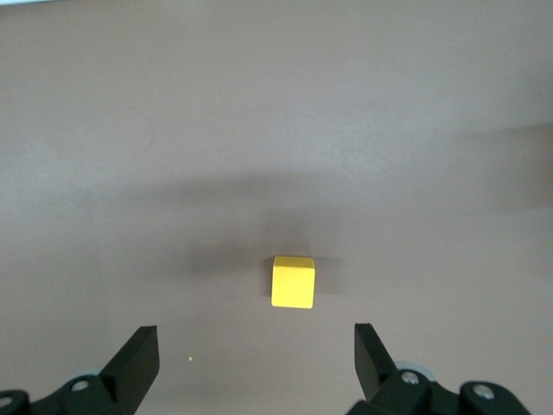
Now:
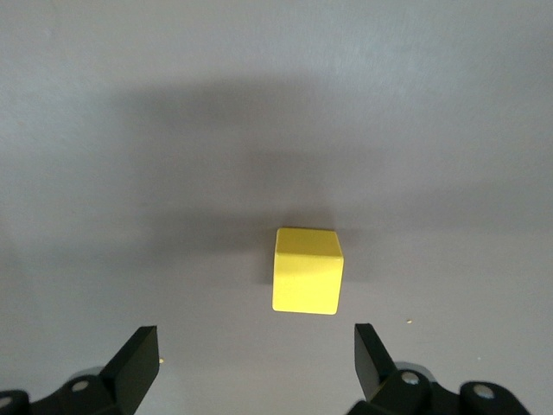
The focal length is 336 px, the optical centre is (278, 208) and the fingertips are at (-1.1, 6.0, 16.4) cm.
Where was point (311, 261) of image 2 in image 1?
[295, 270]
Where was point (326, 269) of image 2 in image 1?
[304, 275]
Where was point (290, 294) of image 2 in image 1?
[282, 293]
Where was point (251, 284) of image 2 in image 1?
[257, 292]
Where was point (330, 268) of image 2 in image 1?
[307, 275]
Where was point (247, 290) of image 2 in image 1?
[254, 296]
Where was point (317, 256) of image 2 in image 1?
[298, 267]
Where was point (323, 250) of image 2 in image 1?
[302, 264]
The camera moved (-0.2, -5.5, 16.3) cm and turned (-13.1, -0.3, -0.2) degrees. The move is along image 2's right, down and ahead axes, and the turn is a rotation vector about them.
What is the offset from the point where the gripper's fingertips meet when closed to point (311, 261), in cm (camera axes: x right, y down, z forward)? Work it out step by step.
Match in image 1: (295, 270)
Lens distortion: small
Without the rotation = (295, 270) rotated by (13.1, 0.3, 0.2) degrees = (296, 193)
Disparity in y = 193 - 261 = -68 px
Pixels from centre = 193 - 208 = -15 px
Depth = (focal length * move down - pixels from centre * move ahead) / disparity = (336 * (-5.5) - (-15) * 16.3) / (-68) = (-1848 - (-244.5)) / (-68) = -1603.5 / (-68) = 23.6 cm
Right of the camera = (x - centre x) * depth / focal length = (311 - 278) * 23.6 / 336 = 2.3 cm
Down from the camera = (y - centre y) * depth / focal length = (261 - 208) * 23.6 / 336 = 3.7 cm
From the fingertips = (right, down, depth) - fingertips = (2.3, 3.7, 23.6) - (-1.1, 6.0, 16.4) = (3.4, -2.3, 7.2) cm
Between the fingers? no
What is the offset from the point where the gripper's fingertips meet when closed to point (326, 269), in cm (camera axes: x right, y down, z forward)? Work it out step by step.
Match in image 1: (304, 275)
Lens distortion: small
Without the rotation = (304, 275) rotated by (13.1, 0.3, 0.2) degrees = (305, 197)
Disparity in y = 197 - 269 = -72 px
Pixels from centre = 197 - 208 = -11 px
Depth = (focal length * move down - pixels from centre * move ahead) / disparity = (336 * (-5.5) - (-11) * 16.3) / (-72) = (-1848 - (-179.3)) / (-72) = -1668.7 / (-72) = 23.2 cm
Right of the camera = (x - centre x) * depth / focal length = (326 - 278) * 23.2 / 336 = 3.3 cm
Down from the camera = (y - centre y) * depth / focal length = (269 - 208) * 23.2 / 336 = 4.2 cm
From the fingertips = (right, down, depth) - fingertips = (3.3, 4.2, 23.2) - (-1.1, 6.0, 16.4) = (4.4, -1.8, 6.8) cm
Between the fingers? no
